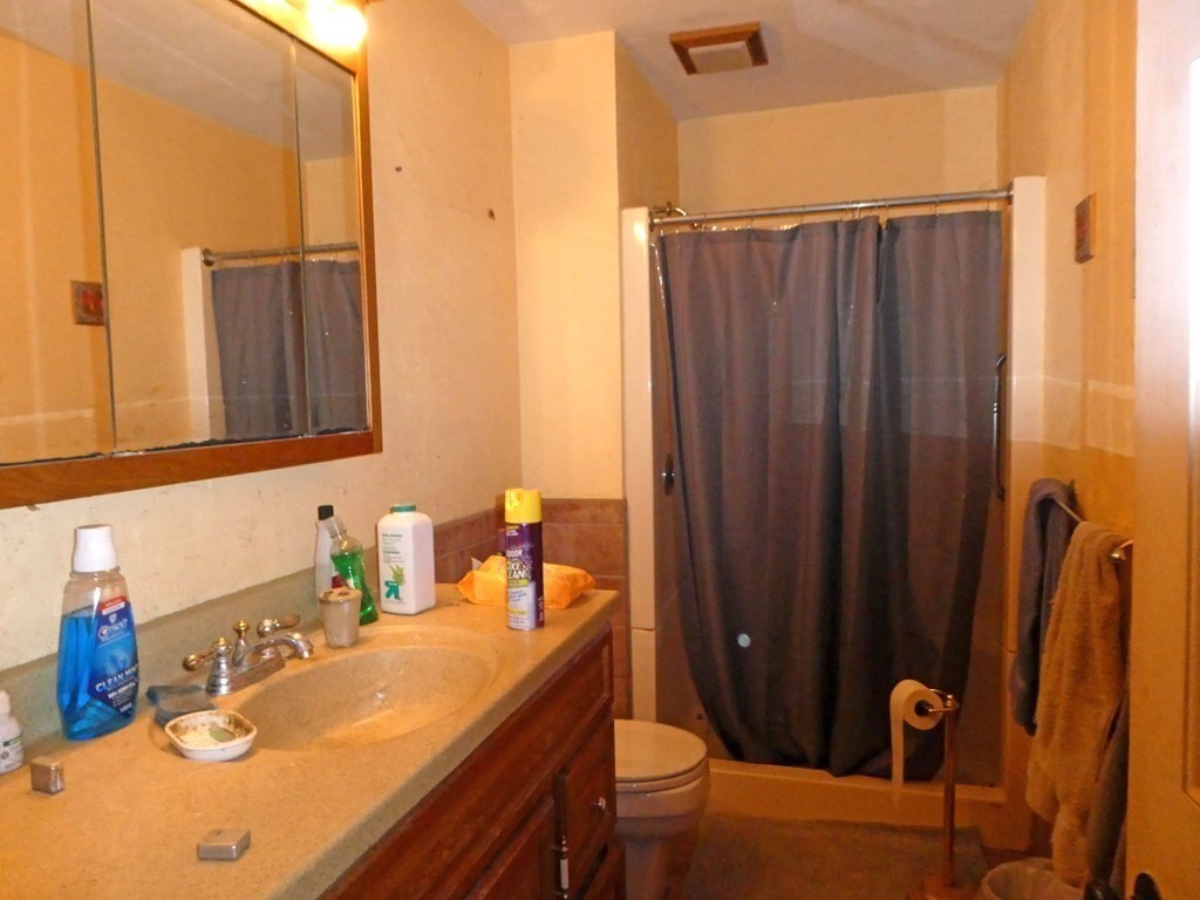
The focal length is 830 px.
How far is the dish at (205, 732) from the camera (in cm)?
100.4
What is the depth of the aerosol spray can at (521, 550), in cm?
149.9
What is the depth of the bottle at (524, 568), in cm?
149.9
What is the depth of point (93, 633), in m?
1.057
